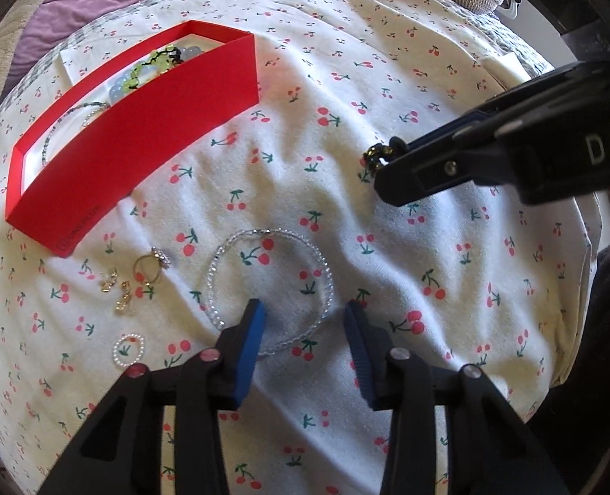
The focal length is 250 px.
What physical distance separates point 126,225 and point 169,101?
0.074m

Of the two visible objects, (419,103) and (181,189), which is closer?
(181,189)

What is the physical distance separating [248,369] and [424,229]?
0.365 ft

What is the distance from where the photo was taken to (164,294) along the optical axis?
0.111 metres

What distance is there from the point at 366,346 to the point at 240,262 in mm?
72

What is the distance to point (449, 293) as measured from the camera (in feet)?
0.386

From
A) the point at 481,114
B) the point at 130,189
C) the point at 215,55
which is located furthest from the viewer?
the point at 130,189

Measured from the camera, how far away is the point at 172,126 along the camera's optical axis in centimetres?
12.0

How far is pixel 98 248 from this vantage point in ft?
0.371

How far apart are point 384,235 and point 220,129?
12.1 cm

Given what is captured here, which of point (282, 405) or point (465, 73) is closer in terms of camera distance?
point (282, 405)

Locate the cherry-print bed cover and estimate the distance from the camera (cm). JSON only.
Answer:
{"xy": [436, 274], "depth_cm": 12.1}

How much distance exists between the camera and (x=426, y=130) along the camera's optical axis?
0.516ft

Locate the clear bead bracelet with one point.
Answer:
(272,290)

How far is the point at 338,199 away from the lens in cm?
13.1

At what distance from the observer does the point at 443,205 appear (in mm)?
133

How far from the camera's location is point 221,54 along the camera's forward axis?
0.345 feet

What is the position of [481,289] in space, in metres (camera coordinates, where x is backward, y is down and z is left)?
(-0.117, 0.025, -0.102)

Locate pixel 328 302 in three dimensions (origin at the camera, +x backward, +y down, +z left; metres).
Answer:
(-0.117, 0.026, -0.011)
